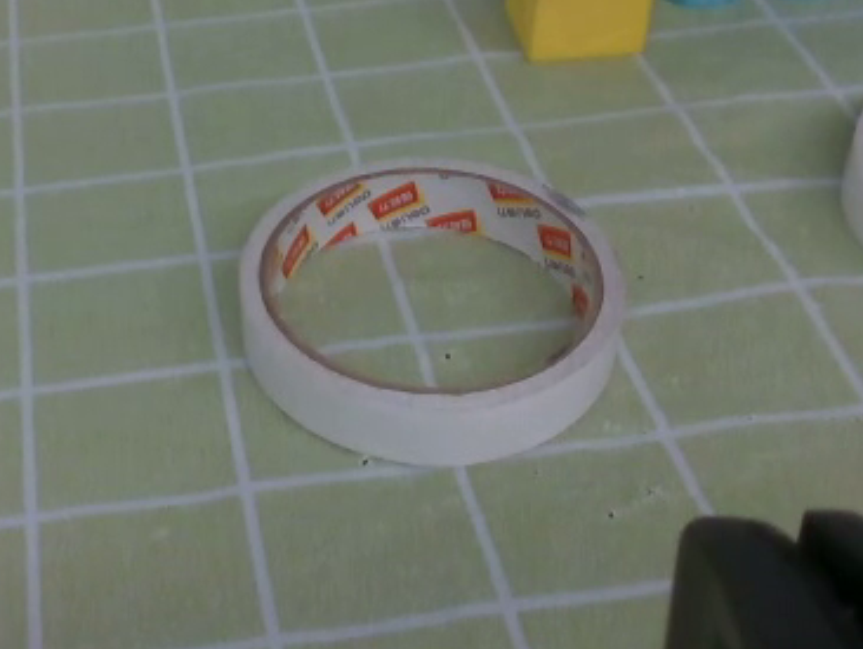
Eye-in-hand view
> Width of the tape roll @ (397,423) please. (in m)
A gripper closing on the tape roll @ (397,423) needs an opening of about 0.096 m.
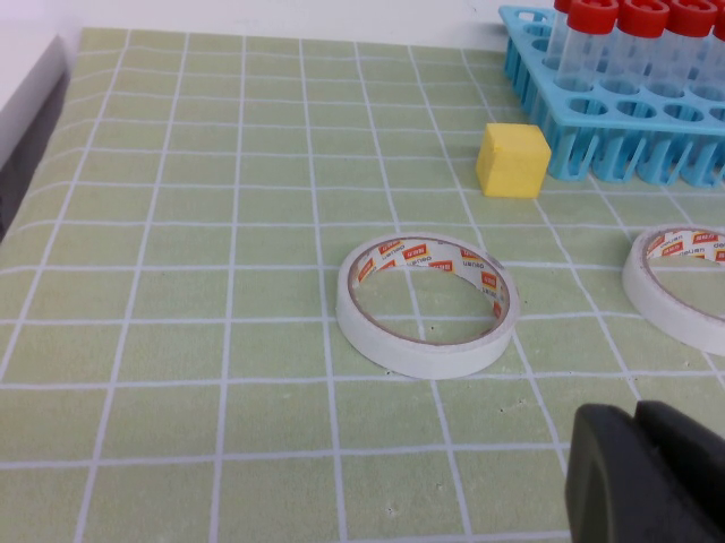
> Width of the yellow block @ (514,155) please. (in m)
A gripper closing on the yellow block @ (514,155) needs an opening of about 0.051 m.
